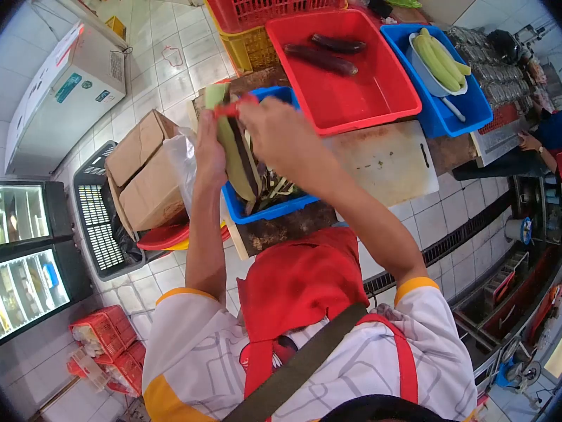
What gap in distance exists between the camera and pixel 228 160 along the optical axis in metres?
0.321

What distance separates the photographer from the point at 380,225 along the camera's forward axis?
26.0 cm

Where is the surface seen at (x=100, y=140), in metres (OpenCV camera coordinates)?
(-1.858, -0.724, 1.562)

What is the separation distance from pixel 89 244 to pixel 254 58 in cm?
127.1

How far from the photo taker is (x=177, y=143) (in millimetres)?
473

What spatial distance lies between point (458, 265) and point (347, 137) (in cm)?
182.4

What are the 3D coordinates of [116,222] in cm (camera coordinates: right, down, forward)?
(-97.2, 6.8, 101.0)

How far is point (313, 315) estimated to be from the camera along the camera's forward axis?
9.48 inches

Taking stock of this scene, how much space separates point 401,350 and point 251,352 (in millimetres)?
172

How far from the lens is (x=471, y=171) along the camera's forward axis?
131.9cm

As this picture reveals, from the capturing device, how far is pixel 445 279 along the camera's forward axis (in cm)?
144.7

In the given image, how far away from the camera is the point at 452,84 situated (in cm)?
41.4

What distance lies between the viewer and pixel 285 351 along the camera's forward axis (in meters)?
0.192

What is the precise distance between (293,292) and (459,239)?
196.9 cm

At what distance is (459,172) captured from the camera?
4.464 feet

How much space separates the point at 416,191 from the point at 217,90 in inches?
22.81

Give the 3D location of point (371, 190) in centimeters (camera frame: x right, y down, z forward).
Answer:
(24.8, -5.5, 55.5)
